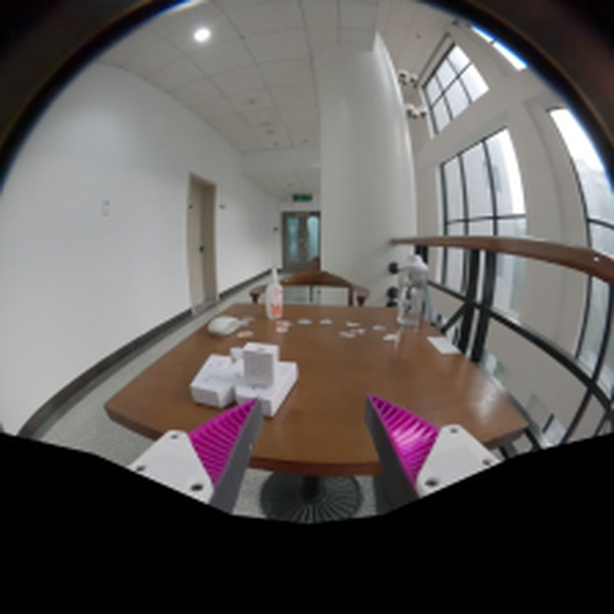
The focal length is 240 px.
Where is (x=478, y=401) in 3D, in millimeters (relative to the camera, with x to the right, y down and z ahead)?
(281, 157, 294)

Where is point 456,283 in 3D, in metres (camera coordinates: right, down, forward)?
(3.751, -0.568, 5.192)

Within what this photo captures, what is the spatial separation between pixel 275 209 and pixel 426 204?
4553mm

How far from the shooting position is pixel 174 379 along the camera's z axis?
1.233 ft

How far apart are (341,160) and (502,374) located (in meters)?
3.371

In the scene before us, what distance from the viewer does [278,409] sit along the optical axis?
0.324 meters

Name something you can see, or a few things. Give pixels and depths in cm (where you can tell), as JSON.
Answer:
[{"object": "bottle", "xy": [412, 291], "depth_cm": 62.3}, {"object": "door", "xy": [201, 242], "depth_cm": 368.9}, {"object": "long wooden table", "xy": [344, 407], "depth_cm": 33.0}, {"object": "curved railing", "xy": [535, 261]}]

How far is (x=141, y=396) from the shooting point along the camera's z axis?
30.9 centimetres

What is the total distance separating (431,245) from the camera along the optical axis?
100.3cm

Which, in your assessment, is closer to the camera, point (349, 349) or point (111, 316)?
point (349, 349)

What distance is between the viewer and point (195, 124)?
2503 mm

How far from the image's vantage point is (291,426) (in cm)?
29.0

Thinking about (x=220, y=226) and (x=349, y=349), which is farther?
(x=220, y=226)

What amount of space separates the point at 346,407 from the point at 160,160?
311.7 cm

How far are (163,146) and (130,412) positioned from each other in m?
3.094

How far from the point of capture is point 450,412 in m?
0.285

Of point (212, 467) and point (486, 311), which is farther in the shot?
point (486, 311)

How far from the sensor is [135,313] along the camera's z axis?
2039 millimetres
